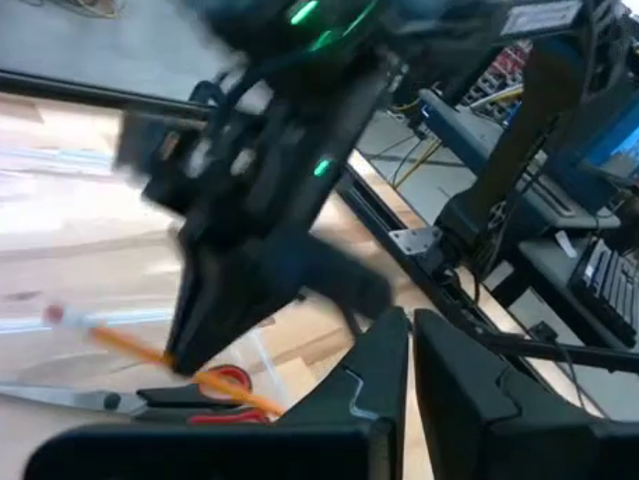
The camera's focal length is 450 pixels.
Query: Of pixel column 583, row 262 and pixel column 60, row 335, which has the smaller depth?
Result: pixel column 60, row 335
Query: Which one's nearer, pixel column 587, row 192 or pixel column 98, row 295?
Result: pixel column 98, row 295
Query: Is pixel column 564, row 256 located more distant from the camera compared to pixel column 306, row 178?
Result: yep
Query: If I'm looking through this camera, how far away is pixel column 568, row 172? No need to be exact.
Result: 37 inches
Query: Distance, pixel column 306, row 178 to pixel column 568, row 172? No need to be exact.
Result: 36 inches
